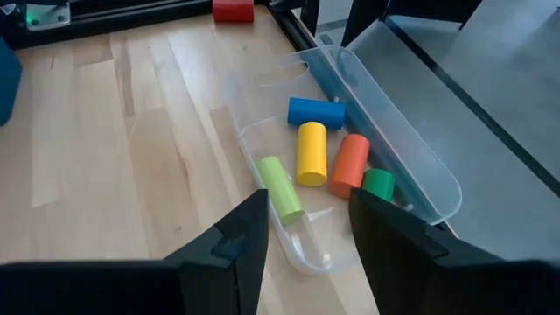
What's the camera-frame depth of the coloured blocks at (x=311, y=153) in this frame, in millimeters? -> Roughly 283 mm
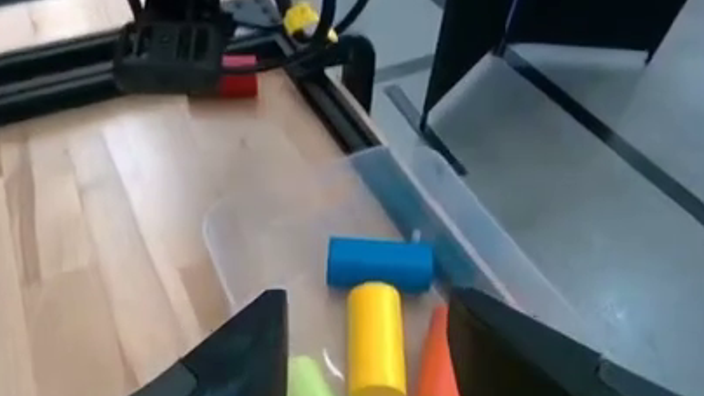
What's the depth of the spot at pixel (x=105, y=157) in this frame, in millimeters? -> Roughly 421 mm
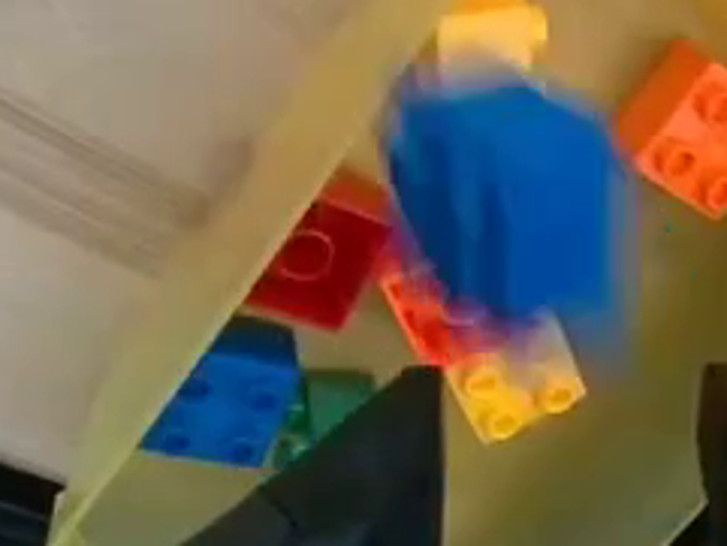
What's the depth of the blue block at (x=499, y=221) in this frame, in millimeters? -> Roughly 141 mm
